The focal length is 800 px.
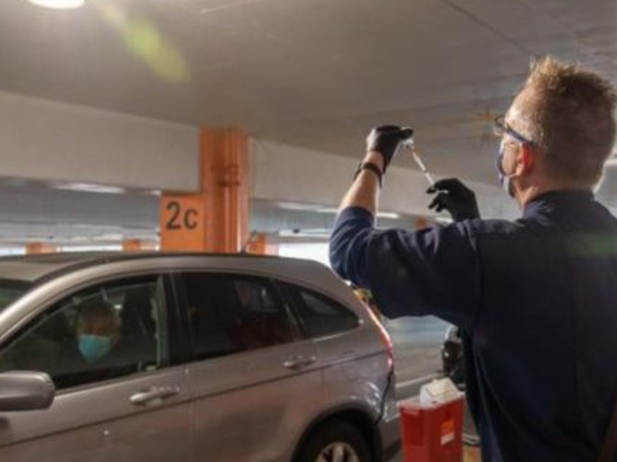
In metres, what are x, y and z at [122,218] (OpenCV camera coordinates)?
(-4.67, -0.31, 20.48)

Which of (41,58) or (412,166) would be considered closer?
(41,58)

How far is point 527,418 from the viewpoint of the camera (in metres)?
1.63

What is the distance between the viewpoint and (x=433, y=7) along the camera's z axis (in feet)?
16.9

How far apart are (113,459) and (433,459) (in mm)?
1421

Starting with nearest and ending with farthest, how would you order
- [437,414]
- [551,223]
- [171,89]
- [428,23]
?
[551,223], [437,414], [428,23], [171,89]

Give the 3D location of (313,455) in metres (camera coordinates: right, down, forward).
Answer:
(0.03, 1.27, 4.51)

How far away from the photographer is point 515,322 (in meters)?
1.59

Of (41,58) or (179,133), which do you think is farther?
(179,133)

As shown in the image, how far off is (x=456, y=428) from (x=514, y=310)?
179 cm

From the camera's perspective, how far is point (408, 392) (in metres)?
9.79

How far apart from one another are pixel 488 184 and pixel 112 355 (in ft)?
43.7

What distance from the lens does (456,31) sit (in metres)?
5.69

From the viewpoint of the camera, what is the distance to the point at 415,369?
39.4 ft

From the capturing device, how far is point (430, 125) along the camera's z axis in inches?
370

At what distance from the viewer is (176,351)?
3999mm

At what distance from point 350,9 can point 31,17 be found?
6.83 ft

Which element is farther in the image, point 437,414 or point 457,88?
point 457,88

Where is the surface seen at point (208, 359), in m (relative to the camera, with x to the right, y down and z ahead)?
(-0.50, 0.65, 4.09)

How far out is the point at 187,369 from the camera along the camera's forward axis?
3968mm

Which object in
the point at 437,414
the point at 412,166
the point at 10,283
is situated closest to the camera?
the point at 437,414

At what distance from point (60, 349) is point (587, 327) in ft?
8.71

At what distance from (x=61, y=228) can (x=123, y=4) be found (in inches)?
807
